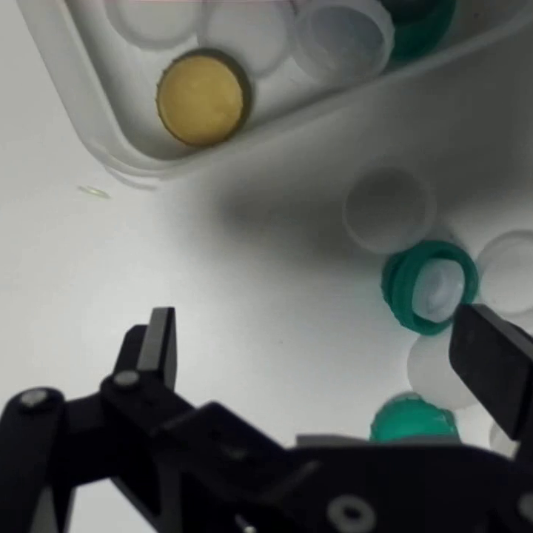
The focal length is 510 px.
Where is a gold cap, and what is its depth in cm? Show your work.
Location: (199, 100)
Endpoints: (168, 131), (239, 63)
Span in pixels = √((239 − 168)² + (131 − 63)²) = 98 px
Physical span ≈ 3.9 cm
Depth = focal length × physical span ÷ span in pixels = 510 × 3.9 ÷ 98 = 20.3 cm
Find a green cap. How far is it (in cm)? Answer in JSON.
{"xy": [404, 289], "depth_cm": 21.3}
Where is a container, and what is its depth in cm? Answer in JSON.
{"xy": [75, 77], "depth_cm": 20.7}
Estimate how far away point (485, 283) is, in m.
0.233
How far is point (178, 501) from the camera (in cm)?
9.1
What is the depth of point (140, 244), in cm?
23.7
